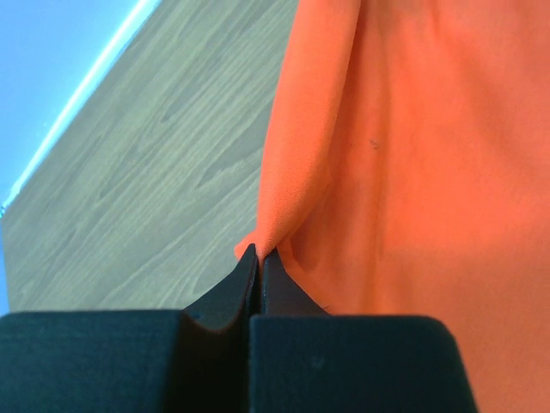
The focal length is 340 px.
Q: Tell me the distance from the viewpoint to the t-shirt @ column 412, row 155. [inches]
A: 7.0
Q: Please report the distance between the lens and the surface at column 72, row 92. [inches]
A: 18.0
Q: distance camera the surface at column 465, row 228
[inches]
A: 6.3
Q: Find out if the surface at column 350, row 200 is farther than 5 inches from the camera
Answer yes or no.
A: Yes
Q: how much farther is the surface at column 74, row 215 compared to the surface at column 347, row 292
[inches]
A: 8.7
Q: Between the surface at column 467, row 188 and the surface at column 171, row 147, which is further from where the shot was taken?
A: surface at column 171, row 147
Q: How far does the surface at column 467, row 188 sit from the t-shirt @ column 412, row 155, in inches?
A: 1.3
